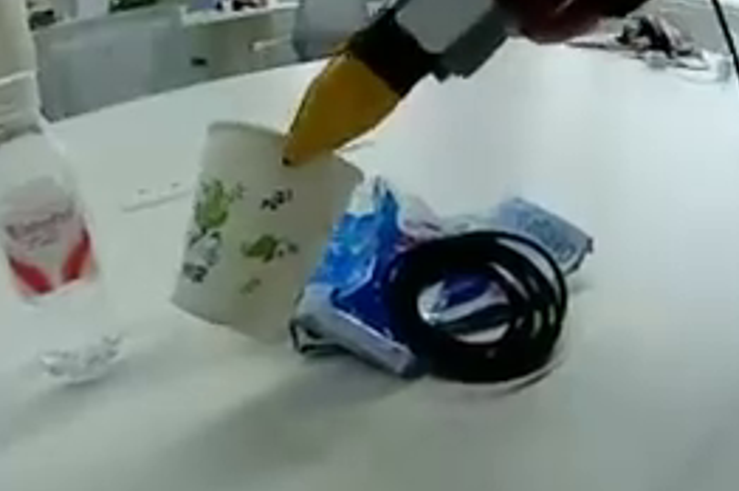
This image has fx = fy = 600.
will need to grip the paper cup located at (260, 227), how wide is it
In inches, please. I'd estimate 2.3 in.
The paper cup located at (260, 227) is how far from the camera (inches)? Depth: 9.4 in.
